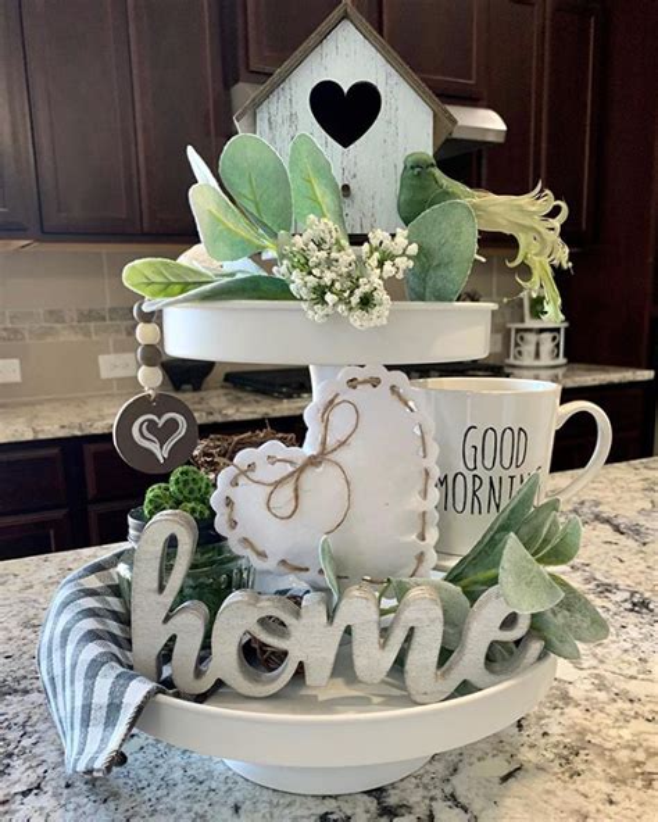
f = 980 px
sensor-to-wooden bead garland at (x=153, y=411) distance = 0.74 metres
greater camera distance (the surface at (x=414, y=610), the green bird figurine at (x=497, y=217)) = The green bird figurine at (x=497, y=217)
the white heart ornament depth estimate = 0.65 metres
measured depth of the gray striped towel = 0.60 metres
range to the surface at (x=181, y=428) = 0.74 metres
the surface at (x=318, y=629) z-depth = 0.59 metres
